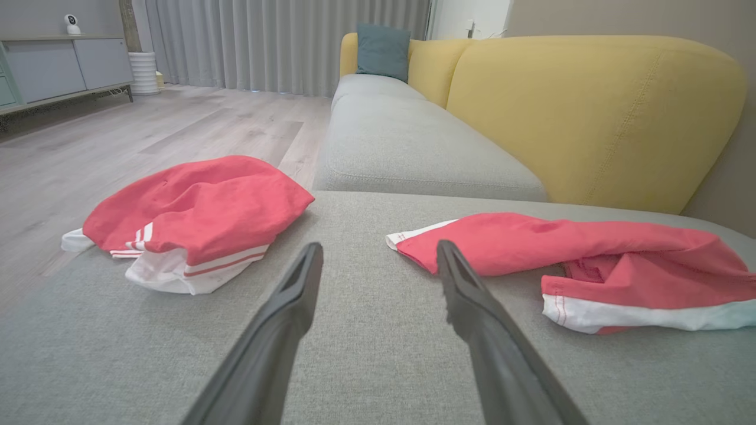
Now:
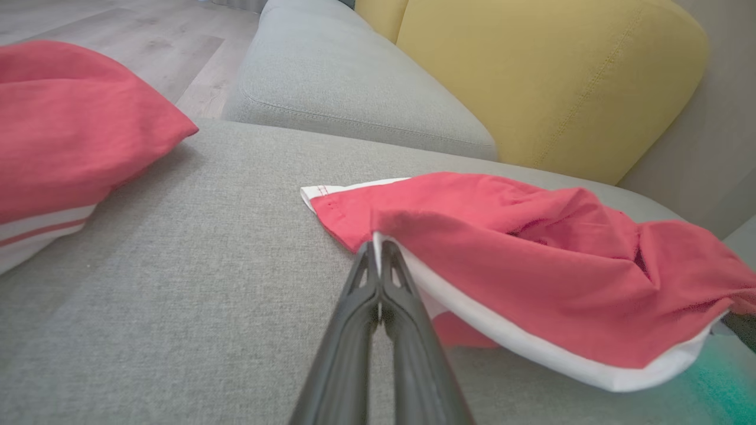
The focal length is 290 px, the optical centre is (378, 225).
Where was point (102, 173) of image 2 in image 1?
[277, 226]
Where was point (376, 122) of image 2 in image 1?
[430, 179]
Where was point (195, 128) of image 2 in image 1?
[313, 198]
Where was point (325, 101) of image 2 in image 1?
[389, 168]
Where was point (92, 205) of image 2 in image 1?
[269, 244]
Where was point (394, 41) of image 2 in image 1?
[444, 106]
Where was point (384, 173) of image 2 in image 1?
[436, 218]
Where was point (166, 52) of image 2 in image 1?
[261, 138]
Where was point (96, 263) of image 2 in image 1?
[273, 274]
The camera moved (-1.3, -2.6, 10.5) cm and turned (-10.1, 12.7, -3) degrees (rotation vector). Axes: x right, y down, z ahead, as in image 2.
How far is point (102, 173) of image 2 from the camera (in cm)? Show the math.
Match in image 1: (277, 226)
Lens distortion: too large to triangulate
Estimated depth ≈ 14.5 cm
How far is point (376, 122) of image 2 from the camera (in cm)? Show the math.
Match in image 1: (430, 179)
Lens distortion: small
Corrected for the turn = (430, 179) rotated by (10.1, -12.7, 3) degrees = (370, 127)
Disparity in x = 370 - 376 = -6 px, too small to triangulate
Estimated depth ≈ 51.8 cm
